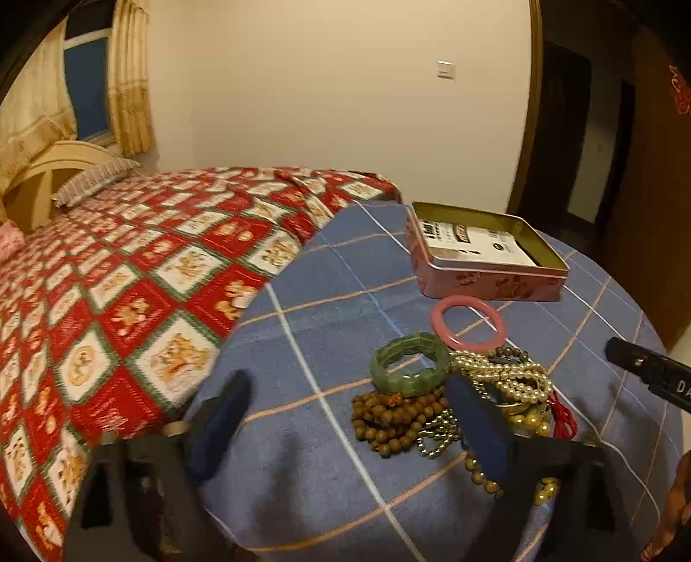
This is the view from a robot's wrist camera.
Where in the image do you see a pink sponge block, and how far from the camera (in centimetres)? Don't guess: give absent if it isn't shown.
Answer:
absent
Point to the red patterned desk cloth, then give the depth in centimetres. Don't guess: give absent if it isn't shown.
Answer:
absent
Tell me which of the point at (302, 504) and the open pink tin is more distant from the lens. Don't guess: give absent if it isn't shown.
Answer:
the open pink tin
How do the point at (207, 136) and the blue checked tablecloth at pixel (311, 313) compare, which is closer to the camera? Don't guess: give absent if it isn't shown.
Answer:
the blue checked tablecloth at pixel (311, 313)
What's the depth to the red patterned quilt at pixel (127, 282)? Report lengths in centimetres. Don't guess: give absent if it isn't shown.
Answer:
27.3 centimeters
